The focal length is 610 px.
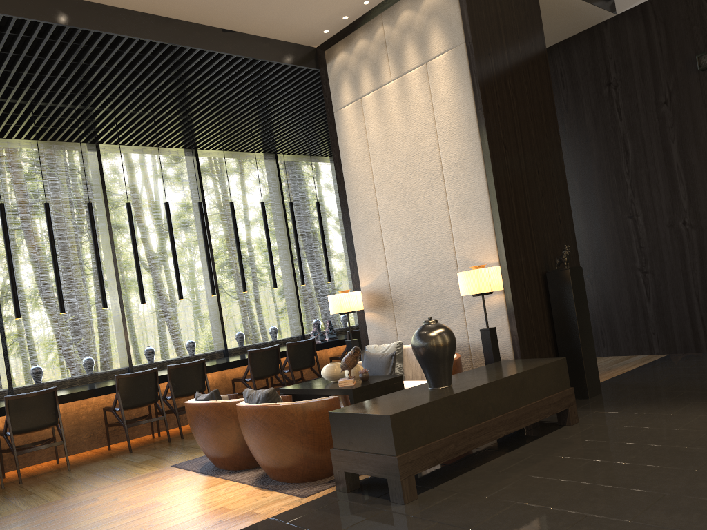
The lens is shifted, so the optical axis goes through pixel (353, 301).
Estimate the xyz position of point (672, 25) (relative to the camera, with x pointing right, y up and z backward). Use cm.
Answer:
(365, 315, -699)

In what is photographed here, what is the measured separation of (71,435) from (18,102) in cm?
372

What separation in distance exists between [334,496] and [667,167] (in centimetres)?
581

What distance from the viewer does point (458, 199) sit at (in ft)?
19.0

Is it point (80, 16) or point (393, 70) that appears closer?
point (80, 16)

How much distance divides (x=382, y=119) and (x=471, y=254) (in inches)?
71.3

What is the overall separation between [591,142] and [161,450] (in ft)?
20.9

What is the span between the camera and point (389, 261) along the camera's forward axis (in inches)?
259

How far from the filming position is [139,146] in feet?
29.2

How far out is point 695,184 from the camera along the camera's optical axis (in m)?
6.99

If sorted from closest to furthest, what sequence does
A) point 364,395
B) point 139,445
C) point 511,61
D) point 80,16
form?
point 364,395, point 80,16, point 511,61, point 139,445

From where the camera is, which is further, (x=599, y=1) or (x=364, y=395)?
(x=599, y=1)

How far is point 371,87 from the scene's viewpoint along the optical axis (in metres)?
6.50

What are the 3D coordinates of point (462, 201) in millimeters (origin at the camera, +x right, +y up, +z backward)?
(1026, 937, -5765)

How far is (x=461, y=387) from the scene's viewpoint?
4.10m

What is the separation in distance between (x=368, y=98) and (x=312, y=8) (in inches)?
40.9

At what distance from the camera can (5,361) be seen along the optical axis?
7.51m

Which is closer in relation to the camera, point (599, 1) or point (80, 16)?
point (80, 16)

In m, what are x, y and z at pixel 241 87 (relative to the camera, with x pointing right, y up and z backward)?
(-1.33, 2.54, -7.25)

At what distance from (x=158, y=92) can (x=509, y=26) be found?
3944 millimetres

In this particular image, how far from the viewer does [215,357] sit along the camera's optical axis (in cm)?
942

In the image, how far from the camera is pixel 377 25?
249 inches

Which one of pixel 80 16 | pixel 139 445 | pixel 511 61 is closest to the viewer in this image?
pixel 80 16
